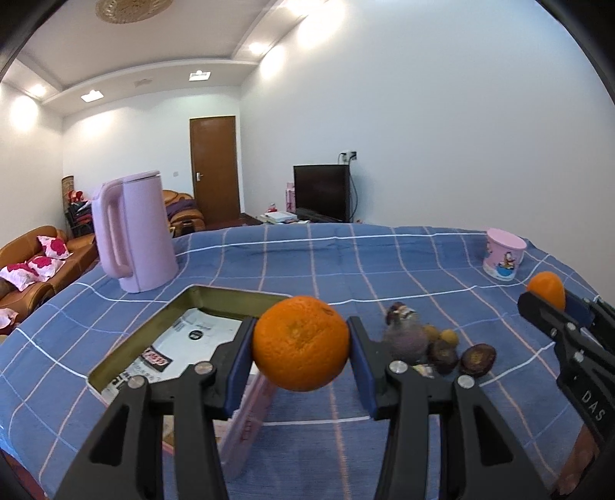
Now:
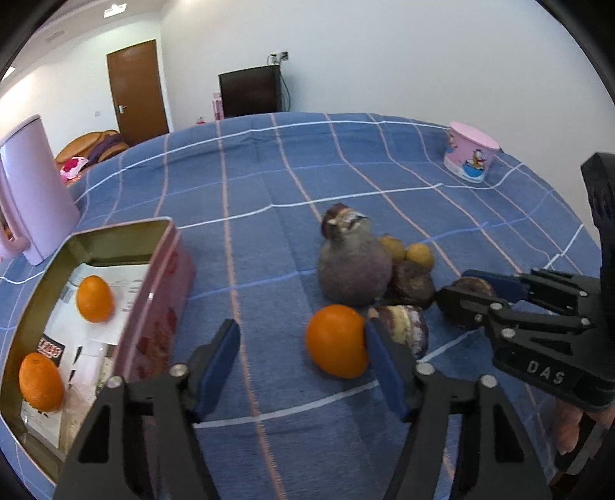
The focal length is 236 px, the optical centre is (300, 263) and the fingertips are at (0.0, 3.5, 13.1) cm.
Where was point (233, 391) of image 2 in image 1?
[322, 405]
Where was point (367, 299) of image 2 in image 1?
[411, 359]
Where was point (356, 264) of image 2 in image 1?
[407, 337]
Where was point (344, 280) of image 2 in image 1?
[398, 346]
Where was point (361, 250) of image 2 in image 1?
[411, 329]
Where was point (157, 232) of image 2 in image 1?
[268, 303]
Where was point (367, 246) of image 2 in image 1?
[414, 327]
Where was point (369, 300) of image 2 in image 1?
[412, 360]
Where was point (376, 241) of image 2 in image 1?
[420, 326]
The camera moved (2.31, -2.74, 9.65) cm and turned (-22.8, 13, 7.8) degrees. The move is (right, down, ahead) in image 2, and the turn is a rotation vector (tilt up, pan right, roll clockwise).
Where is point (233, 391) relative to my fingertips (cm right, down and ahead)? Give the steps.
In image 1: (322, 405)
Lens distortion: too large to triangulate
Estimated depth ≈ 11.3 cm
Right of the camera ≈ -3.7 cm
Down from the camera ≈ 7.1 cm
From the fingertips = (right, down, depth) - fingertips = (-3.7, 7.1, 11.3) - (0.0, 3.5, 13.1) = (-3.7, 3.6, -1.8) cm
Is that point where the fingertips would close? no
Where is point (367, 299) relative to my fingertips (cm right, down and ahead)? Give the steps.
In image 1: (411, 359)
Lens distortion: too large to triangulate
Estimated depth ≈ 13.7 cm
Right of the camera ≈ 4.0 cm
Down from the camera ≈ 2.2 cm
From the fingertips = (right, down, depth) - fingertips = (4.0, 2.2, 13.7) - (0.0, 3.5, 13.1) = (4.0, -1.3, 0.6) cm
Is that point where the fingertips would close? maybe
